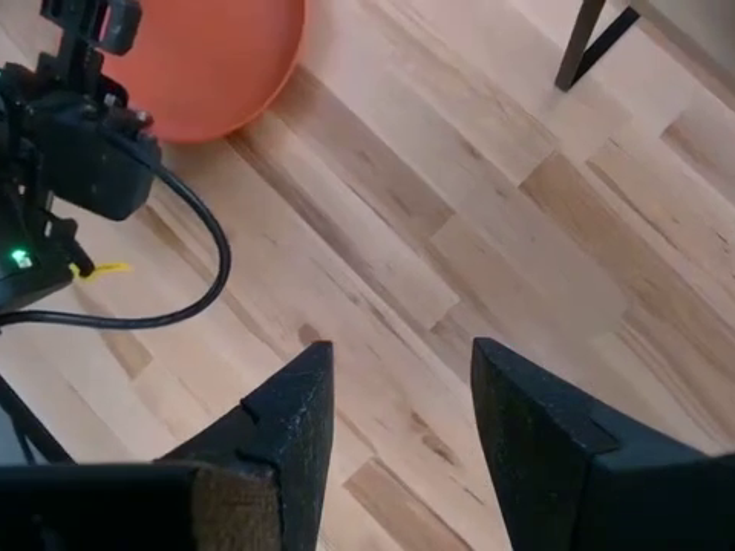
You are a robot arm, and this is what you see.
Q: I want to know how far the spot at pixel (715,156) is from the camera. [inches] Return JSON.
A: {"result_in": 13.6}
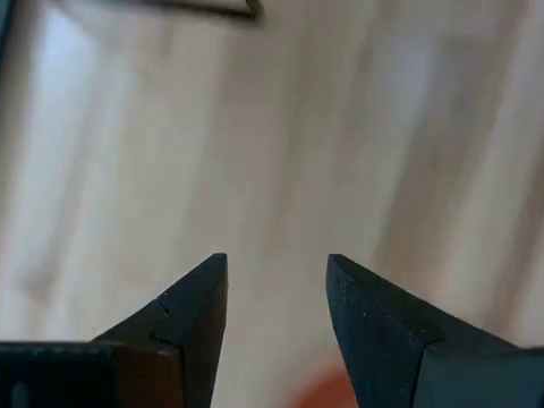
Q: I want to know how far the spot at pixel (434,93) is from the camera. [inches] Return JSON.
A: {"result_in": 9.2}
